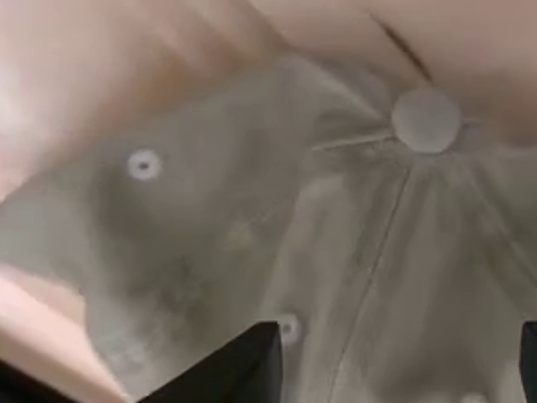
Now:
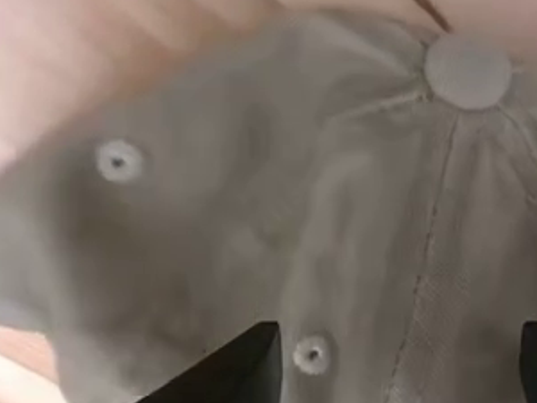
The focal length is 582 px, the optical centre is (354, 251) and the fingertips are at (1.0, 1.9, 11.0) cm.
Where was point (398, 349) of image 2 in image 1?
[348, 333]
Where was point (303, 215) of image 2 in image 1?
[287, 218]
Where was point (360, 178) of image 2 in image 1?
[333, 197]
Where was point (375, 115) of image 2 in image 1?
[349, 148]
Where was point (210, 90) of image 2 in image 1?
[219, 114]
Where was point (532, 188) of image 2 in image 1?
[468, 219]
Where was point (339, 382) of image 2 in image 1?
[303, 352]
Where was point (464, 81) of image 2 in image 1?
[420, 130]
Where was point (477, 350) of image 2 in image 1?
[408, 340]
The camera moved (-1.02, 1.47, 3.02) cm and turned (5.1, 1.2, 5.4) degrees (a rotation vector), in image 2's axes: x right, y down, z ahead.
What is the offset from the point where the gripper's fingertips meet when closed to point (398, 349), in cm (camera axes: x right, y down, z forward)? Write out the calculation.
Match in image 1: (348, 333)
Lens distortion: small
Without the rotation = (348, 333) rotated by (-5.1, -1.2, -5.4) degrees = (346, 387)
Disparity in x = 346 - 398 = -52 px
Pixels from centre = 346 - 354 = -8 px
Depth = (focal length × move right - pixels from centre × move ahead) / disparity = (582 × (-1.02) - (-8) × 3.02) / (-52) = (-593.64 - (-24.16)) / (-52) = -569.48 / (-52) = 11.0 cm
Right of the camera = (x - centre x) × depth / focal length = (398 - 354) × 11.0 / 582 = 0.8 cm
Down from the camera = (y - centre y) × depth / focal length = (349 - 251) × 11.0 / 582 = 1.9 cm
Offset = (right, down, depth) - fingertips = (0.8, 1.9, 11.0) - (1.0, 1.9, 11.0) = (-0.2, 0.0, 0.0) cm
Would closing now pinch that exact spot? yes
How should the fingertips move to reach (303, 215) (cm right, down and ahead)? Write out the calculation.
Match in image 1: (287, 218)
Lens distortion: small
Without the rotation = (287, 218) rotated by (-5.1, -1.2, -5.4) degrees = (274, 277)
Disparity in y = 277 - 215 = 62 px
Pixels from centre = 277 - 251 = 26 px
Depth = (focal length × move down - pixels from centre × move ahead) / disparity = (582 × 1.47 - 26 × 3.02) / 62 = (855.54 - 78.52) / 62 = 777.02 / 62 = 12.5 cm
Right of the camera = (x - centre x) × depth / focal length = (303 - 354) × 12.5 / 582 = -1.1 cm
Down from the camera = (y - centre y) × depth / focal length = (215 - 251) × 12.5 / 582 = -0.8 cm
Offset = (right, down, depth) - fingertips = (-1.1, -0.8, 12.5) - (1.0, 1.9, 11.0) = (-2.1, -2.7, 1.5) cm
Would closing now pinch that exact spot? no
